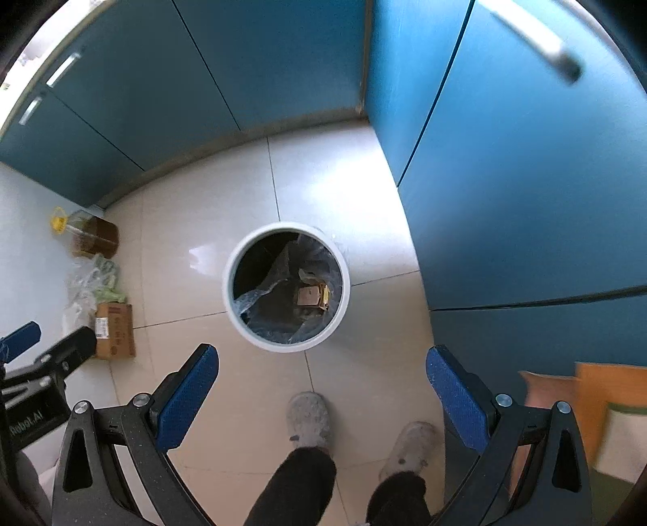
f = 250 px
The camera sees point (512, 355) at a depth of 25.6 cm.
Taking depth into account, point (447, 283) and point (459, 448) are 43.5 cm apart.
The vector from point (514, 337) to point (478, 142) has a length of 26.1 cm.
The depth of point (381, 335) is 64.8 cm.
